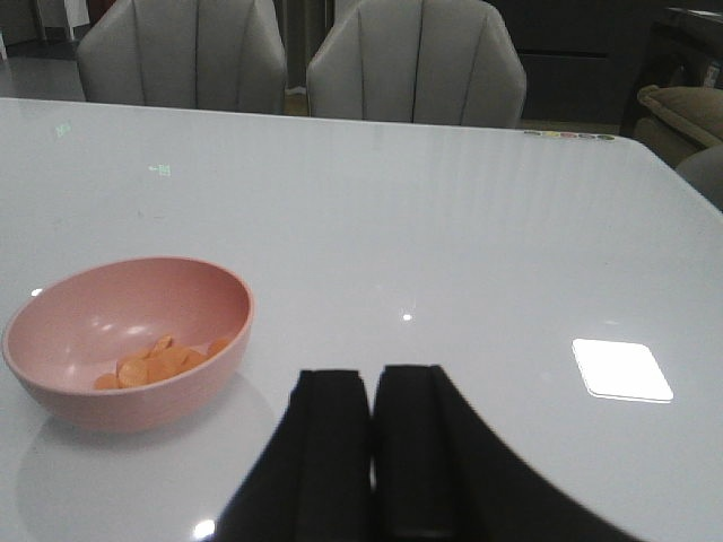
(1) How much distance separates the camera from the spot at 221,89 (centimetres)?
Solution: Approximately 125.1 cm.
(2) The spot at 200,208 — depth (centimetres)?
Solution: 60.0 cm.
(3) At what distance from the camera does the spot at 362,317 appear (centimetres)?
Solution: Maybe 43.1 cm.
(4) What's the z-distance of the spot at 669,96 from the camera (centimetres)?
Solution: It's roughly 132.8 cm from the lens.
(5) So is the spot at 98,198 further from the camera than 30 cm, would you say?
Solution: yes
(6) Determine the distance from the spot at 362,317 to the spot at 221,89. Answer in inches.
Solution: Just about 38.5 in.
